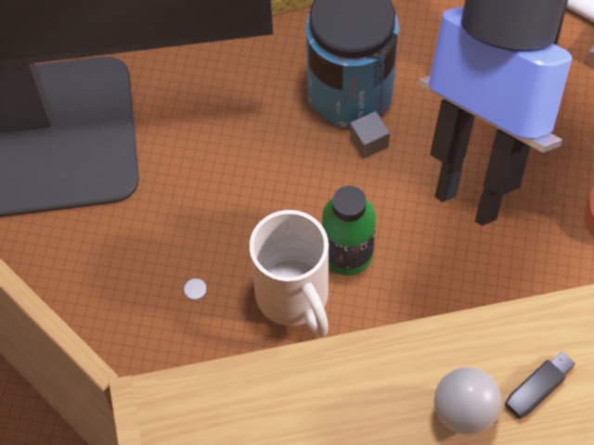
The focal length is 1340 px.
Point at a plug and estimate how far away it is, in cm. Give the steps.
Pixel: (538, 386)
Edges: (530, 374), (549, 394)
Span in the image = √((549 - 530)² + (394 - 374)²) = 28 px
Real span ≈ 1.8 cm
Distance from the camera = focal length · real span / span in the image = 1340 · 1.8 / 28 = 86.1 cm
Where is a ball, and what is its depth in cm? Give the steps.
Pixel: (467, 400)
Edges: (443, 377), (491, 424)
Span in the image = √((491 - 443)² + (424 - 377)²) = 67 px
Real span ≈ 4.2 cm
Distance from the camera = focal length · real span / span in the image = 1340 · 4.2 / 67 = 84.0 cm
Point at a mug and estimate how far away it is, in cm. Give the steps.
Pixel: (290, 256)
Edges: (254, 274), (327, 273)
Span in the image = √((327 - 254)² + (274 - 273)²) = 73 px
Real span ≈ 6.5 cm
Distance from the camera = focal length · real span / span in the image = 1340 · 6.5 / 73 = 119.3 cm
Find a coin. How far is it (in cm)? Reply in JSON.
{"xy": [195, 288], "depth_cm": 127.2}
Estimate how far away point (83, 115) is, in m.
1.352
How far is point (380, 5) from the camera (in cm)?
125.1
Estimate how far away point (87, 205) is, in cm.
131.2
